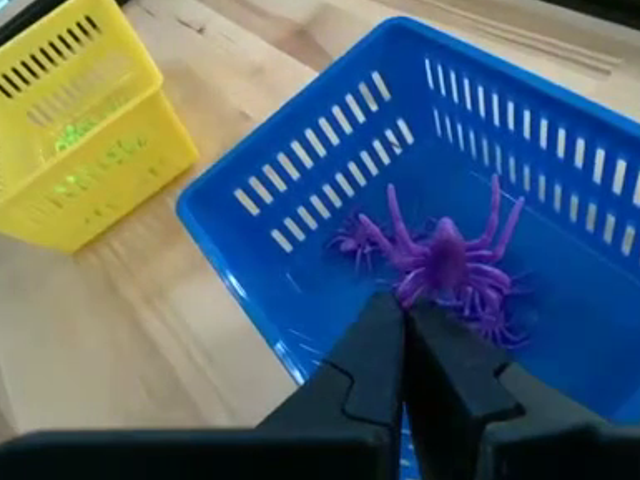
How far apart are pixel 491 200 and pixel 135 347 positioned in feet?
0.551

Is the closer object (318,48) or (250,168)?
(250,168)

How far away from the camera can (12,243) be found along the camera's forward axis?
32.9 centimetres

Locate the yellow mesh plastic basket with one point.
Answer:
(64, 107)

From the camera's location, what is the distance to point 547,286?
0.614 ft

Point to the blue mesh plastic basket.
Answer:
(612, 188)

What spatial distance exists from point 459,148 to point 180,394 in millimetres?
153

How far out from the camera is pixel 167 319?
0.249 m

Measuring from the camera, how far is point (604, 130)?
148mm

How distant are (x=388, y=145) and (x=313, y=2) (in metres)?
0.162

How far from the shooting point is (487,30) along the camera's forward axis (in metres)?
0.266

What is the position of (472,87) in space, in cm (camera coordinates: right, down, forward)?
(5.5, -5.4, 18.8)

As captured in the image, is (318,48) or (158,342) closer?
(158,342)

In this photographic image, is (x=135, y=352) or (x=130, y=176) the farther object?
(x=130, y=176)

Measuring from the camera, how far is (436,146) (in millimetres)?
232

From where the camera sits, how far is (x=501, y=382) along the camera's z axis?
68 mm

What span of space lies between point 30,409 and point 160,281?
0.262 ft

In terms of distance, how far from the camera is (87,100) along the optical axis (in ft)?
1.222

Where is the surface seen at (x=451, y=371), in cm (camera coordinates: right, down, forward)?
(1.8, 1.8, 7.2)
